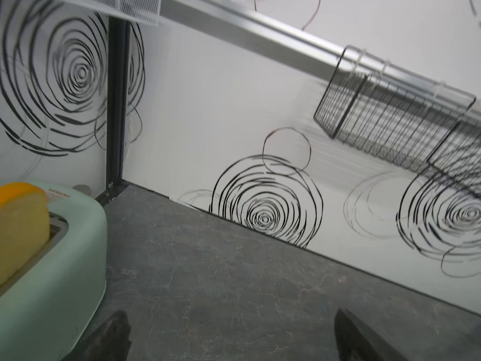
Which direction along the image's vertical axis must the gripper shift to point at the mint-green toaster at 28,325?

down

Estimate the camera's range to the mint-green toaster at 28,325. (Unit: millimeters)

184 mm

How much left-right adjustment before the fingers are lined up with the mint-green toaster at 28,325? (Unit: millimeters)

170 mm to the left

